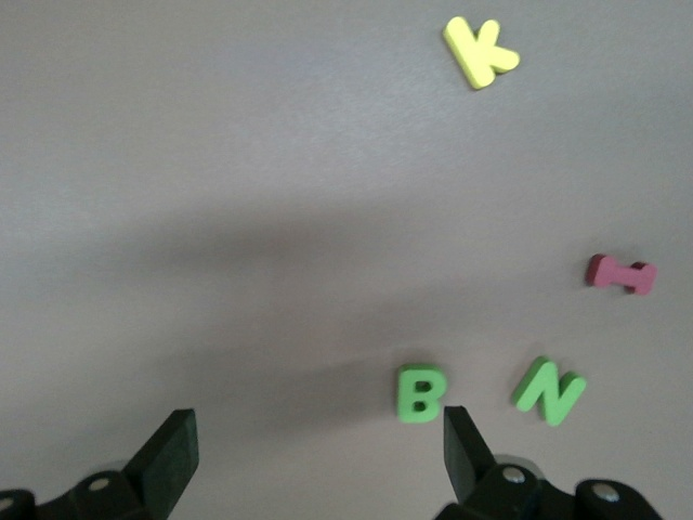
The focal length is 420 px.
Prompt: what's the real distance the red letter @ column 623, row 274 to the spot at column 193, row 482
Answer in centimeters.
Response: 26.0

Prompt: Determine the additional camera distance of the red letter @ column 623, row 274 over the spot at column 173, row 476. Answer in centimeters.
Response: 8.8

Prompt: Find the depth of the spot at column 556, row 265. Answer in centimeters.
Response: 22.1

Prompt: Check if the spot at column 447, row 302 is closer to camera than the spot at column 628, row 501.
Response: no

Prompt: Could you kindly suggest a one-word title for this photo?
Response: Letters

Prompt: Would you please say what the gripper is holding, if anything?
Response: Nothing

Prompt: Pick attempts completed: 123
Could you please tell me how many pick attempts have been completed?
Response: 123 pick attempts have been completed.

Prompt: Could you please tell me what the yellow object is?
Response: A letter K

